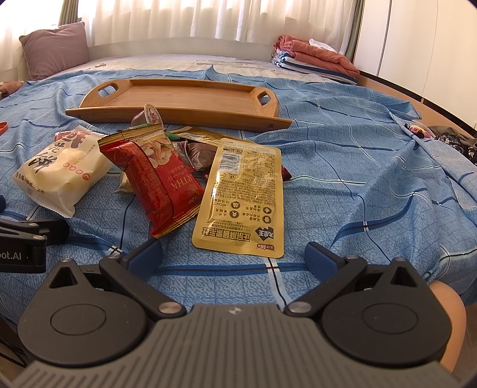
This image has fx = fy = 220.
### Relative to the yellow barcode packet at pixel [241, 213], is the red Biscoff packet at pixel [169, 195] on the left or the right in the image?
left

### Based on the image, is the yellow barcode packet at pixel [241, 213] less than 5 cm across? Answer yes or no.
no

